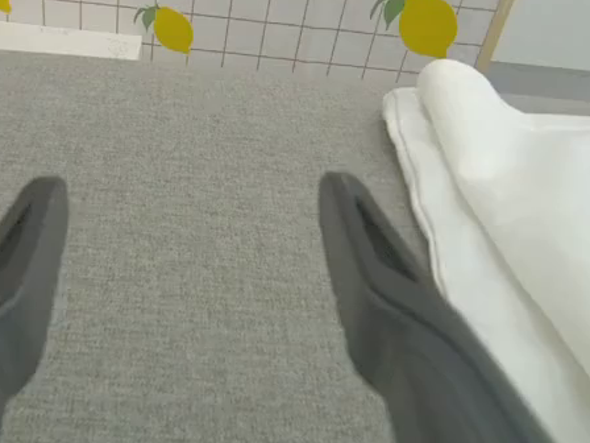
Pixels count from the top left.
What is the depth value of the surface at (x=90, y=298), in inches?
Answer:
8.3 in
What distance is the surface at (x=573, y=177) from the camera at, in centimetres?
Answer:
32.6 cm
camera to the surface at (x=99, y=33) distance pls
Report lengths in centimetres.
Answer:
83.5 cm
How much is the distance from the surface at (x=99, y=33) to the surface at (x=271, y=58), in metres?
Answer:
0.242 m
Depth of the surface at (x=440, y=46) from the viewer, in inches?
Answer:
35.7 in
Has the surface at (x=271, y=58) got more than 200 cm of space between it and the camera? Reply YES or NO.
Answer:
NO
